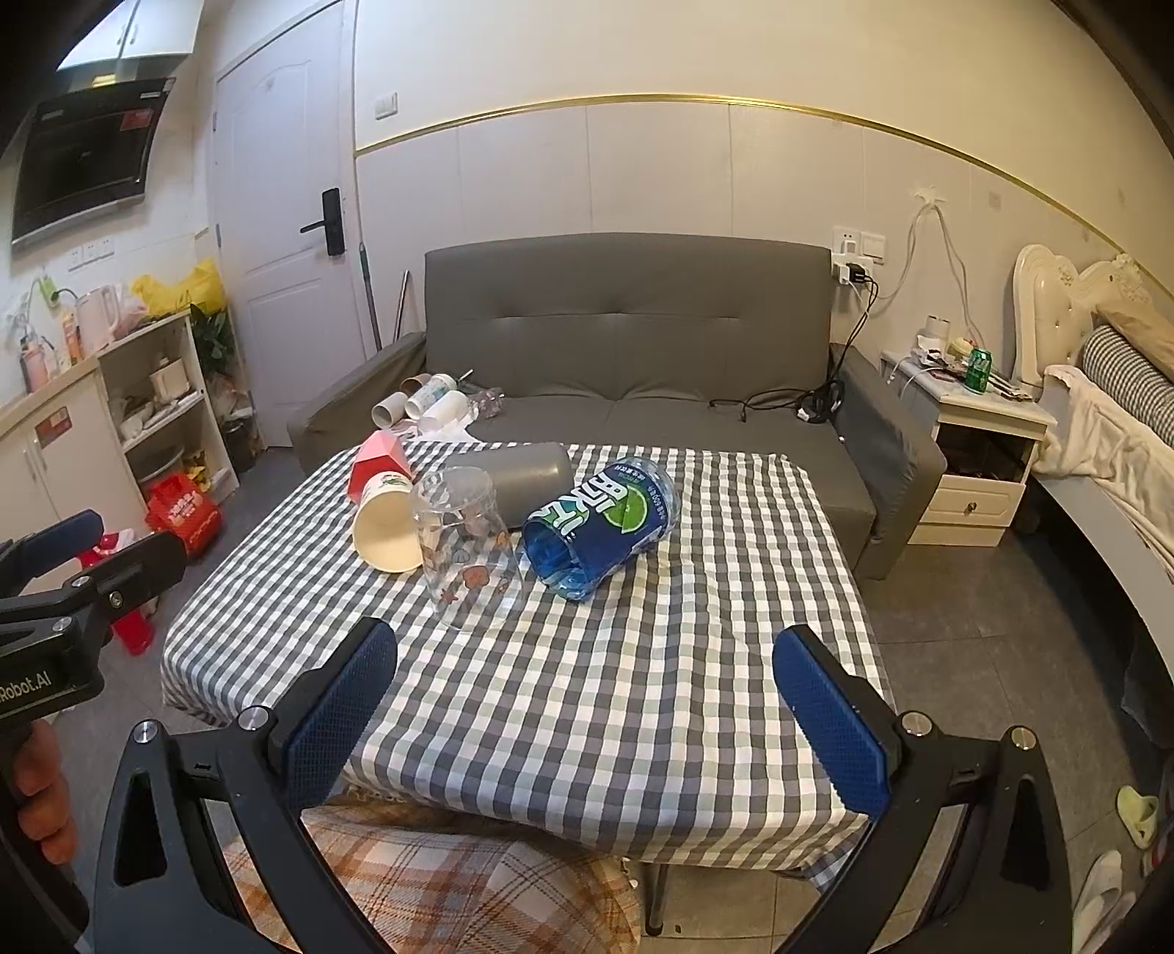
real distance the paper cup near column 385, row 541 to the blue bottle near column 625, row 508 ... 0.20 m.
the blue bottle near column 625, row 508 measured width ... 0.06 m.
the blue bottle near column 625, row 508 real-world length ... 0.12 m.
